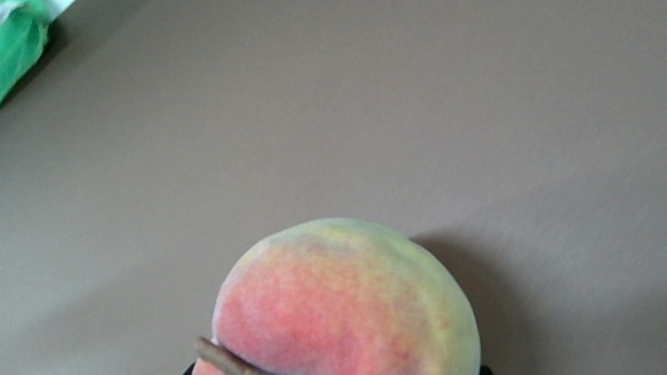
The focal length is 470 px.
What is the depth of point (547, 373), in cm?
14.8
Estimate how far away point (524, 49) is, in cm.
16.9
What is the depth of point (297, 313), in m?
0.115
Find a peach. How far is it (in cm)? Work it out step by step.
Pixel: (349, 325)
Edges: (200, 359), (479, 359)
Span in pixels = 479 − 200 = 279 px
Physical span ≈ 7.2 cm
Distance = focal length × physical span / span in pixels = 470 × 7.2 / 279 = 12.1 cm
